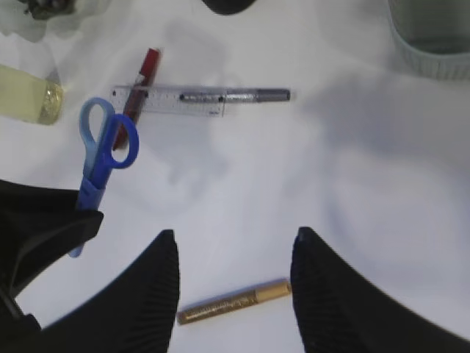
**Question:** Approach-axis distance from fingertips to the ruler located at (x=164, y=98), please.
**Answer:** 31.7 cm from the fingertips.

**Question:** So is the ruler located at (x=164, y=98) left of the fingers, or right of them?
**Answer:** Left, judging by the image.

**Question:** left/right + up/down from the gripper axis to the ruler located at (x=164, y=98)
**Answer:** It's 7.4 cm to the left and 3.4 cm down.

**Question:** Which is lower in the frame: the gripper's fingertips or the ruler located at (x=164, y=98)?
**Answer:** In the frame, the gripper's fingertips appear lower than the ruler located at (x=164, y=98).

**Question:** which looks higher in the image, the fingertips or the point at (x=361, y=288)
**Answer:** In the image, the fingertips appear higher than the point at (x=361, y=288).

